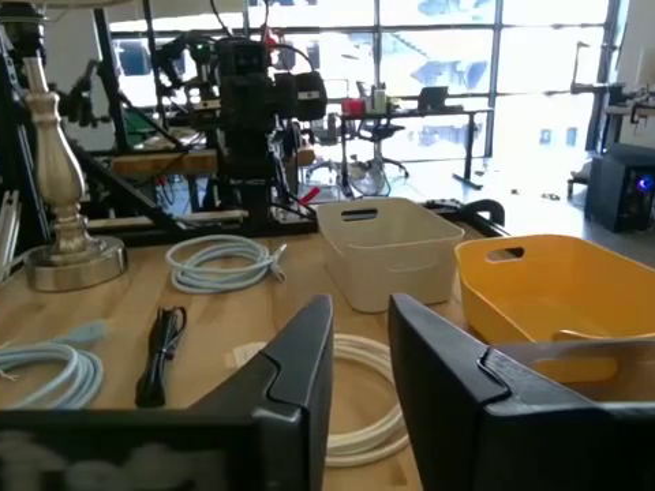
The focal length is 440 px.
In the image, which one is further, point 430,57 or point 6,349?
point 430,57

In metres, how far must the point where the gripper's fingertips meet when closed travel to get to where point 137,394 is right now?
0.30

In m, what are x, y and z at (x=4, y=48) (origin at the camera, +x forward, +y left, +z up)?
(0.604, 0.443, 0.271)

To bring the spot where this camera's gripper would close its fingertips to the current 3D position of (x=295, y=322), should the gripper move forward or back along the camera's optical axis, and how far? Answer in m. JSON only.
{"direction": "back", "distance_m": 0.020}

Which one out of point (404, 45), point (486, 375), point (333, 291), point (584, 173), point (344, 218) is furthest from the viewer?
point (404, 45)

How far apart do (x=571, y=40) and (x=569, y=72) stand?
0.948 ft

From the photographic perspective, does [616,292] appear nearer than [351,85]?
Yes

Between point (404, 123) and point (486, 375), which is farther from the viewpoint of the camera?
point (404, 123)

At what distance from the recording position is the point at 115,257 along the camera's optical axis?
62.5cm

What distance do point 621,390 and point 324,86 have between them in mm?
477

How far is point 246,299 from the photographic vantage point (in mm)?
546

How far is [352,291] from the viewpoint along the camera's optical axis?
498 mm

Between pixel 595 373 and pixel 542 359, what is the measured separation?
42mm

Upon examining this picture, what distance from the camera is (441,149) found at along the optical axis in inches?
176.73

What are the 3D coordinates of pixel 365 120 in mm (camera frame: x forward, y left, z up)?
(4126, -347, 1160)

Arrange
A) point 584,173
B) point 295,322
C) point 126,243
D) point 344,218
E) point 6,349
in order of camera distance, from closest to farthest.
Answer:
point 295,322, point 6,349, point 344,218, point 126,243, point 584,173

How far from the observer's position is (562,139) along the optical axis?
4.39 meters

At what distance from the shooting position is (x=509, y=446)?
56mm

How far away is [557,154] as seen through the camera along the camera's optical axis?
444.6cm

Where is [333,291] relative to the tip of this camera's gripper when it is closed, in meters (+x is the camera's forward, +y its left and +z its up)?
(0.448, 0.003, -0.038)

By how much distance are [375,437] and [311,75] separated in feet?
1.49

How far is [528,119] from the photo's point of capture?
4.35 meters

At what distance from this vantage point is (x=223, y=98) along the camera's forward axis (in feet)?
1.81

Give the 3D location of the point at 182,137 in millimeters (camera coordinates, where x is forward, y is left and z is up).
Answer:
(1942, 636, 475)

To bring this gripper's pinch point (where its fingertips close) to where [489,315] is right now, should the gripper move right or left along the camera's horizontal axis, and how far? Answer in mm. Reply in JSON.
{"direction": "right", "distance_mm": 137}

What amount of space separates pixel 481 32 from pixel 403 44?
29.14 inches

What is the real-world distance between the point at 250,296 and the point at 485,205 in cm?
46.7
